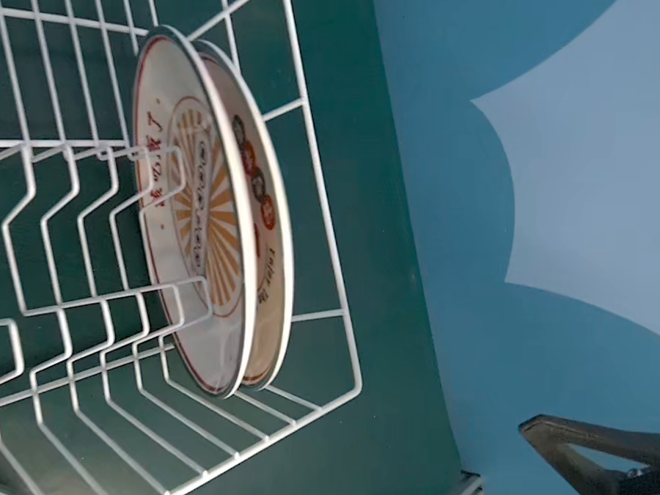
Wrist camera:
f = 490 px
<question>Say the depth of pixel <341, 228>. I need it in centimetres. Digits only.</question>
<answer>57.6</answer>
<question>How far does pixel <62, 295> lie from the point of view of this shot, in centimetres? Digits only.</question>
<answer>29.5</answer>
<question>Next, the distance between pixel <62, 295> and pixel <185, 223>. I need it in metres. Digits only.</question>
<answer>0.096</answer>
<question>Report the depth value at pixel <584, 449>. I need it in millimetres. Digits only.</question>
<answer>274</answer>
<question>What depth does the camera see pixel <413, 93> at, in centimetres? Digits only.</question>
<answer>73.2</answer>
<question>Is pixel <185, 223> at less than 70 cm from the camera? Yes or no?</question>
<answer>yes</answer>
